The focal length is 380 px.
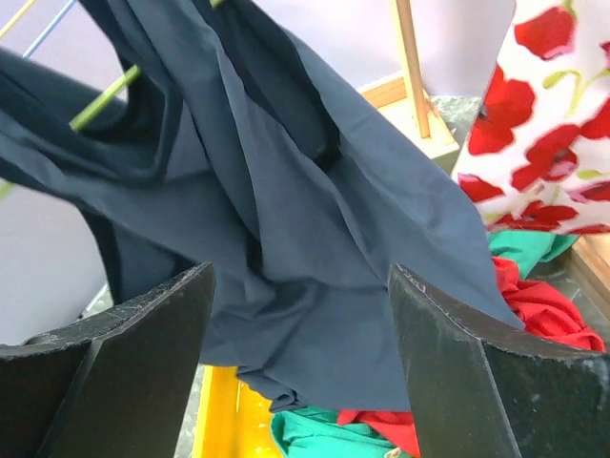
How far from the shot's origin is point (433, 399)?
9.5cm

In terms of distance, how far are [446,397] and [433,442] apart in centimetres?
1.8

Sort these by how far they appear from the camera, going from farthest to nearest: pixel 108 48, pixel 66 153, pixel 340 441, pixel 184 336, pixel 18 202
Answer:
pixel 108 48 → pixel 18 202 → pixel 340 441 → pixel 66 153 → pixel 184 336

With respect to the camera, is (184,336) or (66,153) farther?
(66,153)

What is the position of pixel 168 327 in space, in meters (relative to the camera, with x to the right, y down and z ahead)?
(-0.040, 0.028, 0.104)

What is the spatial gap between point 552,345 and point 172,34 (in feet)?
0.804

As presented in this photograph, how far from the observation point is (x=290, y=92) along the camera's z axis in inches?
10.94

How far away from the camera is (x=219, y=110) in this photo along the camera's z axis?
249 millimetres

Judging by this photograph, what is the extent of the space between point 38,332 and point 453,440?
2.621 feet

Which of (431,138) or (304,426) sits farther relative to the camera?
(431,138)

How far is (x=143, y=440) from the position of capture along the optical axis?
9.1 centimetres

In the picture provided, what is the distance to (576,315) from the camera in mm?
342

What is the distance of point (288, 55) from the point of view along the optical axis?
264 millimetres

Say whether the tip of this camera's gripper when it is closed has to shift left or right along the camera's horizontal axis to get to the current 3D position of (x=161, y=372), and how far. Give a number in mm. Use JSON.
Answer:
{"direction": "left", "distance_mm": 35}

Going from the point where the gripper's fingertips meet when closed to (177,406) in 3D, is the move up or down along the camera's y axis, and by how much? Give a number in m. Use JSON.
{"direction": "down", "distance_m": 0.036}

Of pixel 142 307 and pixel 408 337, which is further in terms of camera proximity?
pixel 408 337

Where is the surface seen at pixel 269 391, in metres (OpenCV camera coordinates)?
(-0.044, 0.167, 0.379)

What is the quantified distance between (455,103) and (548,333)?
45.0cm

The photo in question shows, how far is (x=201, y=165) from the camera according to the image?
0.261 meters

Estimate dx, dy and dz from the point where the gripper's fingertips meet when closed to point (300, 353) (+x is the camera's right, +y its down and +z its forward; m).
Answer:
(-0.006, 0.103, 0.210)

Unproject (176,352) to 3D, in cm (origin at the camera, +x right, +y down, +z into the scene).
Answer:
(-4.0, 3.7, 11.1)

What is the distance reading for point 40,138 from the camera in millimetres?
213

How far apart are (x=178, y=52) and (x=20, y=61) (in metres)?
0.090

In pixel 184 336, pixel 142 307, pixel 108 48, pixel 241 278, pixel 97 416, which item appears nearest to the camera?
pixel 97 416

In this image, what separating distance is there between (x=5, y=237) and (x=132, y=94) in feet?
1.759

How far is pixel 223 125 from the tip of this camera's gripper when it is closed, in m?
0.147

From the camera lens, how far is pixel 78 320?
2.337ft
